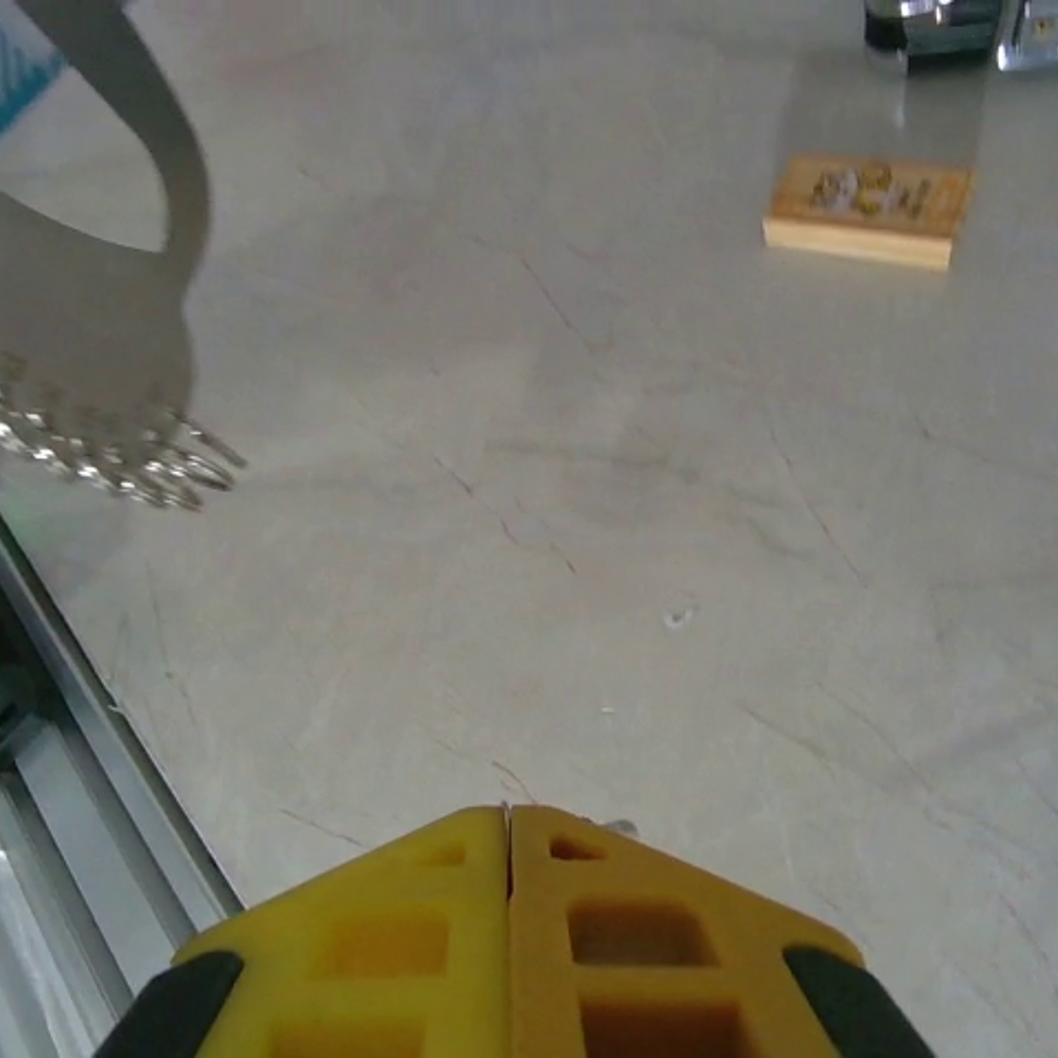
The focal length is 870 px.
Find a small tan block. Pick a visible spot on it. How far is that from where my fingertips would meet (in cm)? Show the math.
Where the fingertips would meet: pixel (508, 858), depth ≈ 9.3 cm
Small tan block: pixel (849, 208), depth ≈ 28.1 cm
Ahead = object depth - fingertip depth = 28.1 - 9.3 = 18.8 cm
Right of the fingertips ≈ 11.5 cm
Down from the fingertips ≈ -14.1 cm
Total distance = √(ahead² + right² + down²) = √(18.8² + 11.5² + (-14.1)²) = 26.2 cm
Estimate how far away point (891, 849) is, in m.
0.223
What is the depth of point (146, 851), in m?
0.301
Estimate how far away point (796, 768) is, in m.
0.238
